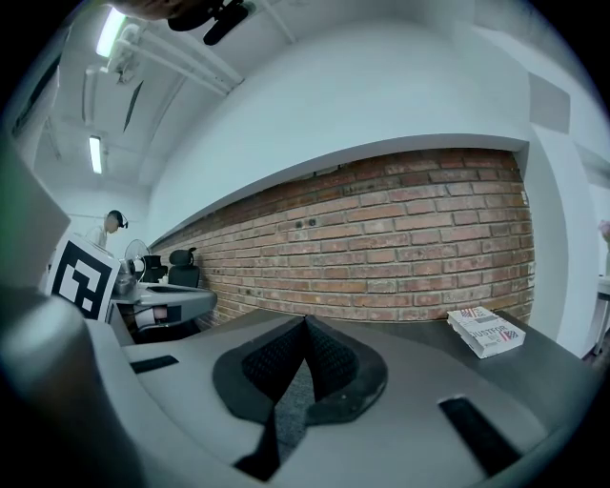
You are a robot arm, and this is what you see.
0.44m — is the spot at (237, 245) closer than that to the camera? no
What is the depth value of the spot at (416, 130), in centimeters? 33.7cm
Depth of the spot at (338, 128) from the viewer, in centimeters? 46.1cm
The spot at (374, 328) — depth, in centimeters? 46.8cm
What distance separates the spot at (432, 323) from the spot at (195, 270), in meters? 1.435m
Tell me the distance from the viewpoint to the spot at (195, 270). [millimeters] 955mm
